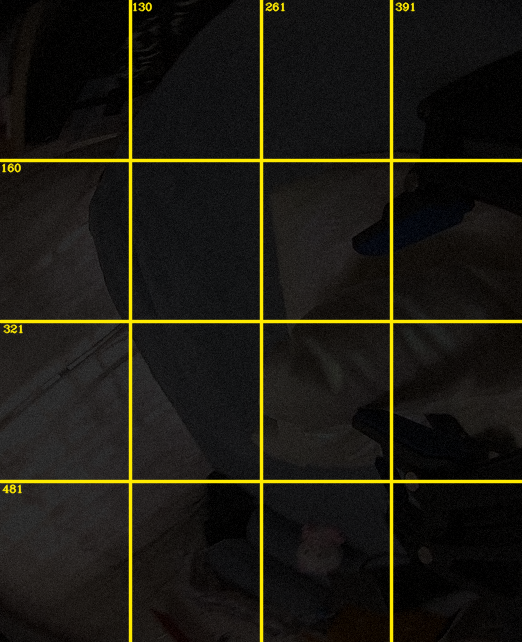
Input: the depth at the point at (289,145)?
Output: 263 mm
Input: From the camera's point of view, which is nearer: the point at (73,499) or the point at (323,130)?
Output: The point at (323,130)
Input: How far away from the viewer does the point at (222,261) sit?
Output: 445 mm
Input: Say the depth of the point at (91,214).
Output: 808 mm
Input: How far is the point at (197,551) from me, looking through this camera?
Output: 913 mm
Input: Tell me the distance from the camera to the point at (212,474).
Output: 1223 mm
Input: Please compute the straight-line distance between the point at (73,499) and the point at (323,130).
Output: 1541 mm
